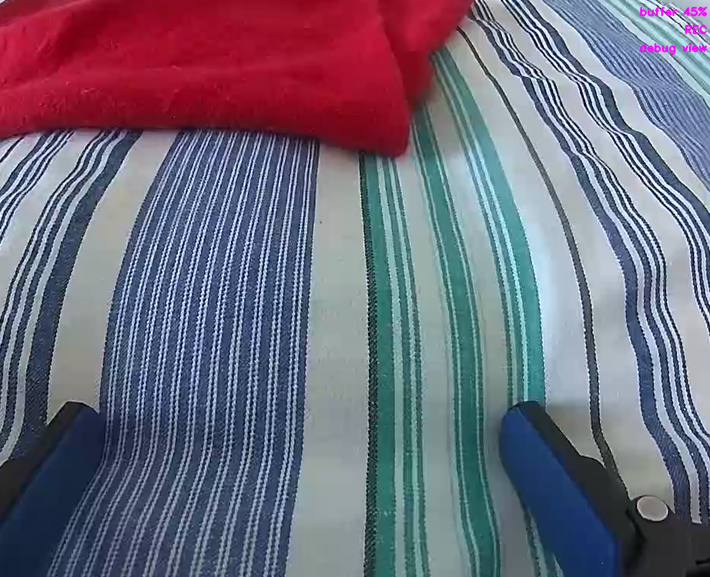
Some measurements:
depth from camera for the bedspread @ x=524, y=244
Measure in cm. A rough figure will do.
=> approximately 14 centimeters
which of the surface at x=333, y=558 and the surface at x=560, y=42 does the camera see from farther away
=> the surface at x=560, y=42
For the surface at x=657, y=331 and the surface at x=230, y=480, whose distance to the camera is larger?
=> the surface at x=657, y=331
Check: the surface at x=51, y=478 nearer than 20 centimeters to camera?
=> yes
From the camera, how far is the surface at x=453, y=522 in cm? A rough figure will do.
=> approximately 9 centimeters
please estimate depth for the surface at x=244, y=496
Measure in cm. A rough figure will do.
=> approximately 9 centimeters
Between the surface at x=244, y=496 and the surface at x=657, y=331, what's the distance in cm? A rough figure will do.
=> approximately 12 centimeters
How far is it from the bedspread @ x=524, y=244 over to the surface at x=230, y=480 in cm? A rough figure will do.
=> approximately 10 centimeters
